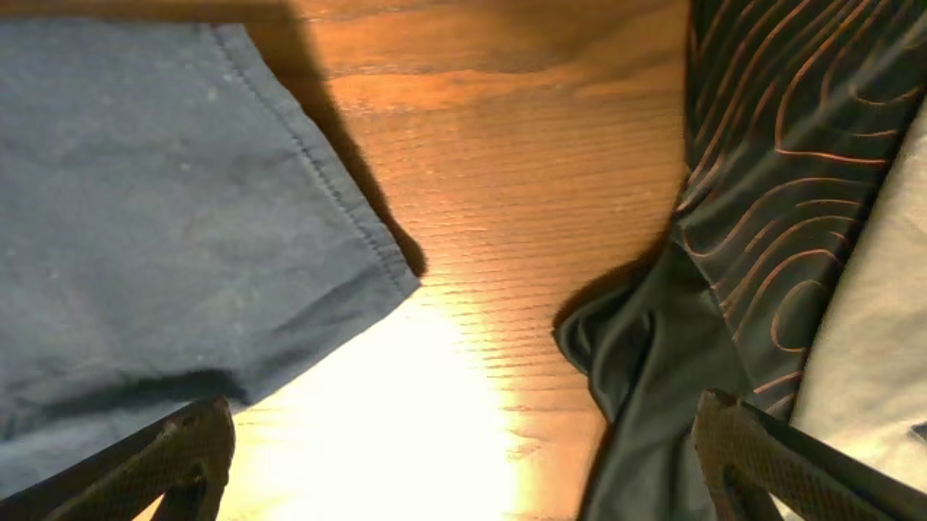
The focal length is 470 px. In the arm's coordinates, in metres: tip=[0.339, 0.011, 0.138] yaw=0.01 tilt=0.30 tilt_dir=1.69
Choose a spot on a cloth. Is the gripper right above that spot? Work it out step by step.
Cloth: pixel (200, 255)
Spot straight below the gripper: (469, 287)
Offset right in the image ≈ -0.142 m
Offset up in the image ≈ 0.015 m
Image right, in the arm's axes = (cos(yaw), sin(yaw)) = (cos(0.01), sin(0.01)) = (1.000, 0.010)
Image up, in the arm's axes = (-sin(yaw), cos(yaw)) = (-0.010, 1.000)
Move = offset right * image right + offset up * image up = -0.142 * (1.000, 0.010) + 0.015 * (-0.010, 1.000) = (-0.142, 0.014) m
New position = tip + move = (0.339, 0.011) + (-0.142, 0.014) = (0.197, 0.025) m
Distance to move = sqrt((-0.142)^2 + 0.014^2) = 0.143 m
Lined up (within 0.02 m)? 0.143 >= 0.02, so no
